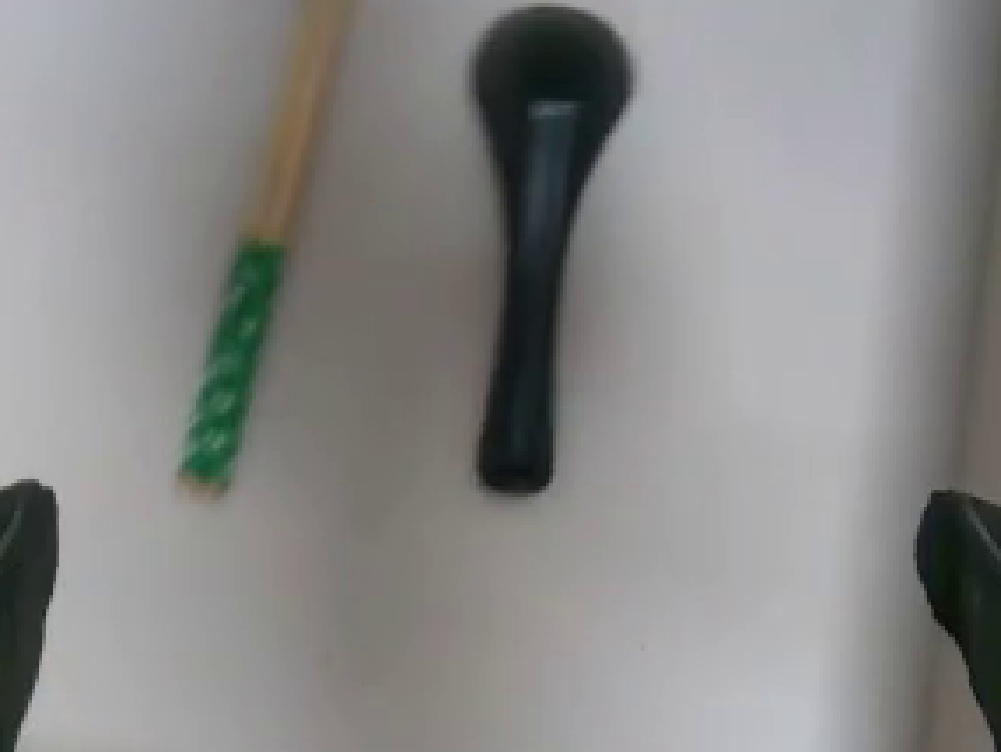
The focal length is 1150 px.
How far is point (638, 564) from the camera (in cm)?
33.5
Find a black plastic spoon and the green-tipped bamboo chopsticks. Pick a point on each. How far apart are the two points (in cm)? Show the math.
Black plastic spoon: at (519, 274), depth: about 33.3 cm
Green-tipped bamboo chopsticks: at (260, 239), depth: about 33.6 cm
Difference in the image plane: about 7.6 cm
Depth difference = 33.6 - 33.3 = 0.3 cm
Total distance = sqrt(difference in the image plane^2 + depth difference^2) = sqrt(7.6^2 + 0.3^2) = 7.6 cm
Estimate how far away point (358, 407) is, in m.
0.338
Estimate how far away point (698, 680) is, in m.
0.333
